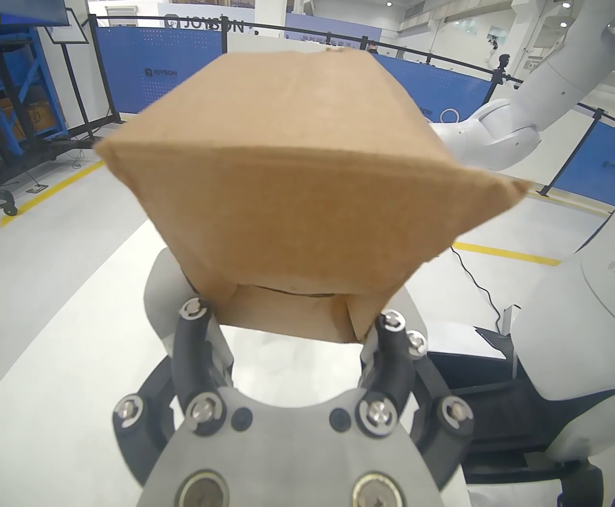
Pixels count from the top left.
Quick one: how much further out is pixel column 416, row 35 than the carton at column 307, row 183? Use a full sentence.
Behind the carton at column 307, row 183, at a greater camera distance, sits pixel column 416, row 35, by 321 centimeters.
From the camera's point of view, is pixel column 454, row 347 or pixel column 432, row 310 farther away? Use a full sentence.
In this photo, of pixel column 432, row 310 and pixel column 454, row 347, the more distant one is pixel column 432, row 310.
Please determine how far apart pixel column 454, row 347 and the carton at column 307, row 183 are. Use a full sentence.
From pixel column 454, row 347 to the carton at column 307, row 183 it is 84 centimeters.
